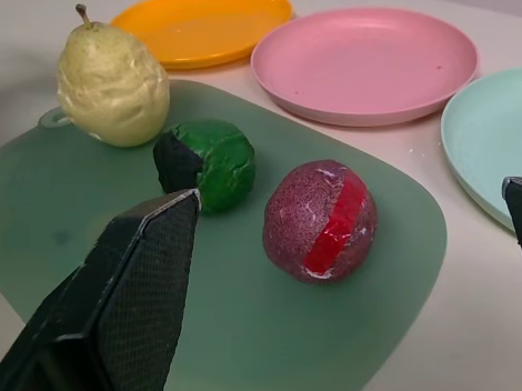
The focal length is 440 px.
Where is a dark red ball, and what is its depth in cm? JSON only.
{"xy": [320, 212], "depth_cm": 19.6}
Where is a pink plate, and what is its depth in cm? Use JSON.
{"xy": [357, 66], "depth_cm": 40.0}
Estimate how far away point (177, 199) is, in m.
0.087
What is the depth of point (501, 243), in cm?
24.0
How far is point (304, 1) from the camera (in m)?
0.544
